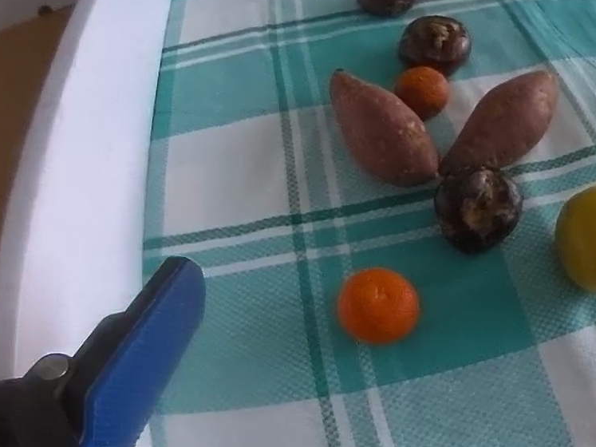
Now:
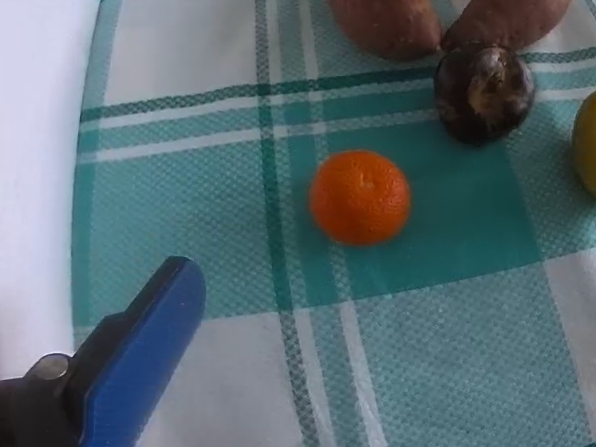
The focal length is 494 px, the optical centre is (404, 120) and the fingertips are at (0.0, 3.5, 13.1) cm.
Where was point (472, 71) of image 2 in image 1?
[464, 194]
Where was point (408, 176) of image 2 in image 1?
[415, 286]
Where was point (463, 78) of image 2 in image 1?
[456, 200]
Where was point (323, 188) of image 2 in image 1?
[347, 301]
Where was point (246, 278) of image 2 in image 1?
[291, 373]
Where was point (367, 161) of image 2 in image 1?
[380, 277]
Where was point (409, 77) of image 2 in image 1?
[417, 199]
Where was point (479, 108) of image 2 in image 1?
[473, 224]
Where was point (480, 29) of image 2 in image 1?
[471, 154]
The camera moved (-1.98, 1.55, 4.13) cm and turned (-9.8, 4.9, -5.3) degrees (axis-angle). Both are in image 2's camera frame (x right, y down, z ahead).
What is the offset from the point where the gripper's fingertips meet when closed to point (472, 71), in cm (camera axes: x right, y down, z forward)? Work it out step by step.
Match in image 1: (464, 194)
Lens distortion: small
With the camera's turn undone = (464, 194) rotated by (9.8, -4.9, 5.3) degrees = (418, 112)
Parallax in x = 418 - 472 = -54 px
Pixels from centre = 418 - 404 = 14 px
Depth = (focal length * move right - pixels from centre * move ahead) / parallax = (494 * (-1.98) - 14 * 4.13) / (-54) = (-978.12 - 57.82) / (-54) = -1035.94 / (-54) = 19.2 cm
Right of the camera = (x - centre x) * depth / focal length = (472 - 404) * 19.2 / 494 = 2.6 cm
Down from the camera = (y - centre y) * depth / focal length = (71 - 120) * 19.2 / 494 = -1.9 cm
From the fingertips = (right, down, depth) - fingertips = (2.6, -1.9, 19.2) - (0.0, 3.5, 13.1) = (2.6, -5.4, 6.1) cm
Would the fingertips close on that exact spot? no
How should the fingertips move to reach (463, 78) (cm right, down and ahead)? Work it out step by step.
Match in image 1: (456, 200)
Lens distortion: small
With the camera's turn undone = (456, 200) rotated by (9.8, -4.9, 5.3) degrees = (410, 117)
Parallax in x = 410 - 463 = -53 px
Pixels from centre = 410 - 404 = 6 px
Depth = (focal length * move right - pixels from centre * move ahead) / parallax = (494 * (-1.98) - 6 * 4.13) / (-53) = (-978.12 - 24.78) / (-53) = -1002.9 / (-53) = 18.9 cm
Right of the camera = (x - centre x) * depth / focal length = (463 - 404) * 18.9 / 494 = 2.3 cm
Down from the camera = (y - centre y) * depth / focal length = (78 - 120) * 18.9 / 494 = -1.6 cm
From the fingertips = (right, down, depth) - fingertips = (2.3, -1.6, 18.9) - (0.0, 3.5, 13.1) = (2.3, -5.1, 5.8) cm
Would the fingertips close on that exact spot? no
